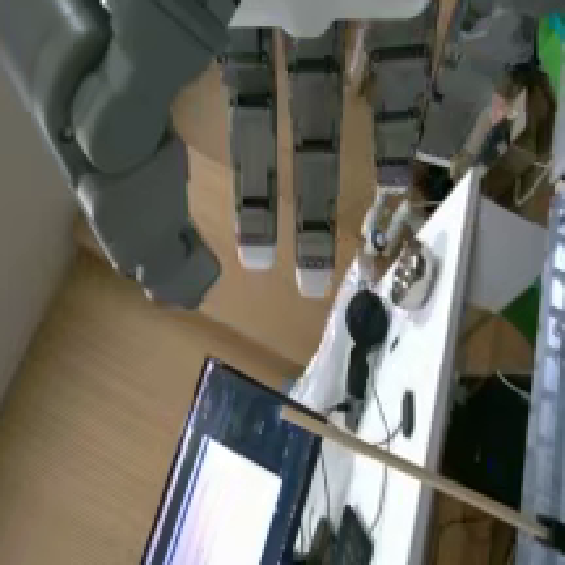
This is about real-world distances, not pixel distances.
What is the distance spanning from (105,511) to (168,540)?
1.870m

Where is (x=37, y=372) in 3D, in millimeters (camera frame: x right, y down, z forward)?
(-1691, 470, 2479)

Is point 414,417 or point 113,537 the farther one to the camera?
point 113,537

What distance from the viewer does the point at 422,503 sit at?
506mm

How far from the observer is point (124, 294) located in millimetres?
2661

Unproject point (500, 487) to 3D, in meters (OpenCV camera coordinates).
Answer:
(0.447, 0.317, 0.726)

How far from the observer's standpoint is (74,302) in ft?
8.557

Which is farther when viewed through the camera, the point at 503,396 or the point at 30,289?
the point at 30,289

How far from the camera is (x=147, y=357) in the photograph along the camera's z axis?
102.11 inches

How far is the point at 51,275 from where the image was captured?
2.491 metres

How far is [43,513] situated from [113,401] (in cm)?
64.0

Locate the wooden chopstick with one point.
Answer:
(419, 474)

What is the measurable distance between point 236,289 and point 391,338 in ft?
5.485

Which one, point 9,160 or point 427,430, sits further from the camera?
point 9,160

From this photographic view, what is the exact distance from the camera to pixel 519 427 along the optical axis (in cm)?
72.1

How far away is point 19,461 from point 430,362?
9.010 ft

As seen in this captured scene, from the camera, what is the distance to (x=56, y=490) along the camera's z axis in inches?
91.98

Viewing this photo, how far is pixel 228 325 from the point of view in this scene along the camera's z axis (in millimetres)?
2376
